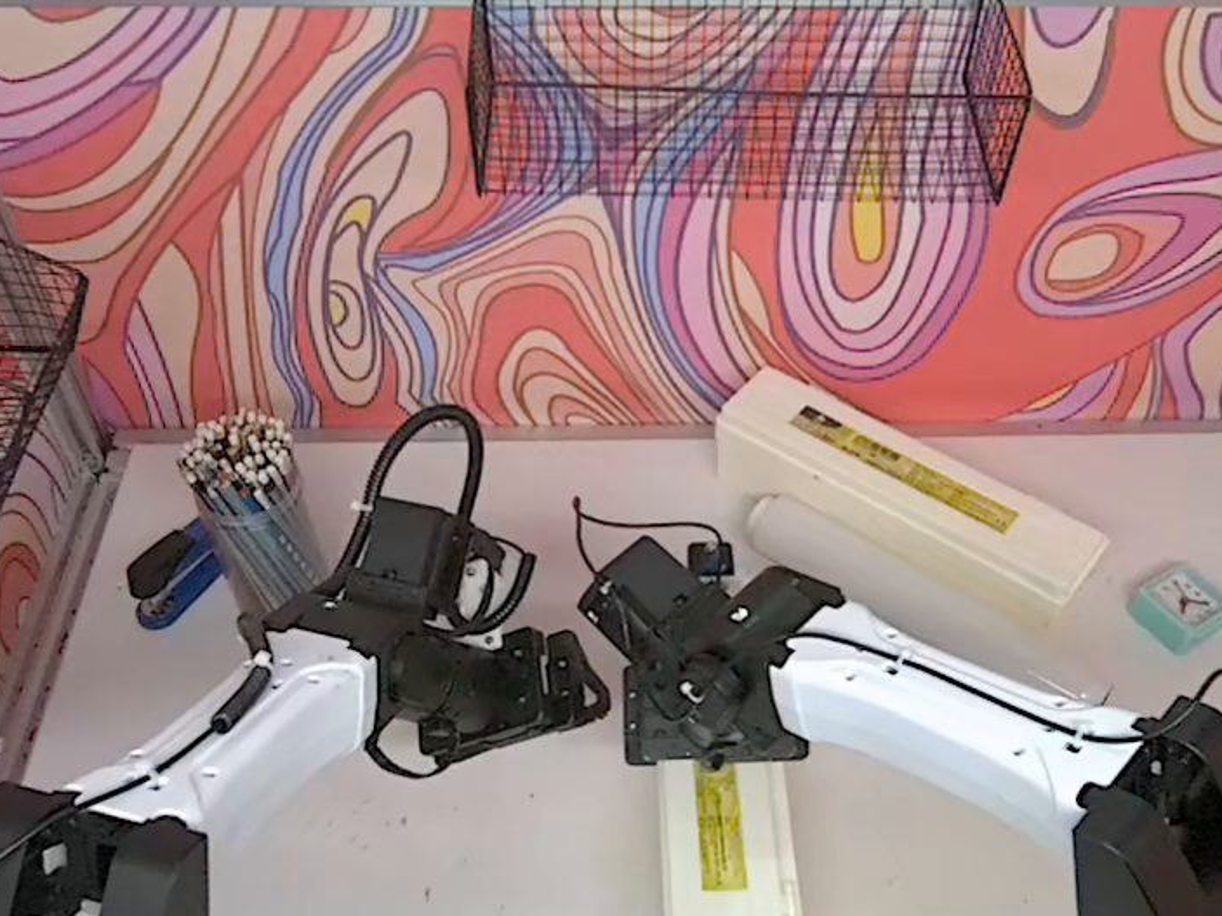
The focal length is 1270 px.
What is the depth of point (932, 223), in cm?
110.0
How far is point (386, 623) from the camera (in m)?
0.676
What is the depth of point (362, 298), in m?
1.147
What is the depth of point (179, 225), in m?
1.085
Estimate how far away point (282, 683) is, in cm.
60.6
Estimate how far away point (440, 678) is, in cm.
76.9
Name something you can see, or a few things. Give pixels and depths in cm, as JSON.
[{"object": "blue stapler", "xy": [166, 570], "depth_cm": 106.4}]
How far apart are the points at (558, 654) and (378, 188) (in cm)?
46.8
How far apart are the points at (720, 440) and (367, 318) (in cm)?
34.1
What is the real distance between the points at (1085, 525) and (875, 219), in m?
0.316
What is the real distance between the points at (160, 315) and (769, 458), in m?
0.565
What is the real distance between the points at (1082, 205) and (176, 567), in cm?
82.9
